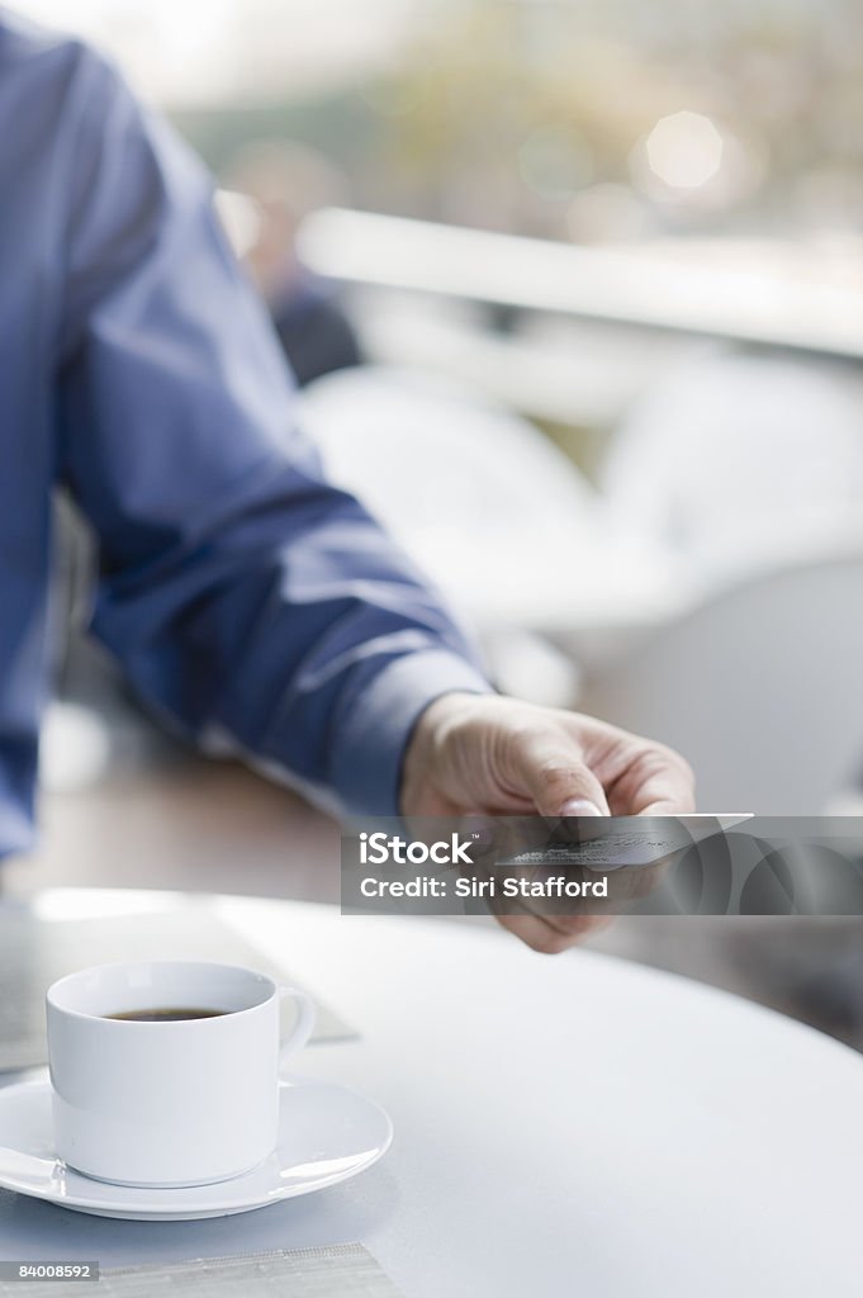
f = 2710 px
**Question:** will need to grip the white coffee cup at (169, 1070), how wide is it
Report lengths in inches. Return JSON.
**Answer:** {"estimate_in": 3.5}

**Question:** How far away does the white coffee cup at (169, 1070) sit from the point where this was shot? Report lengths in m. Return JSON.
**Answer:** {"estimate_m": 1.043}

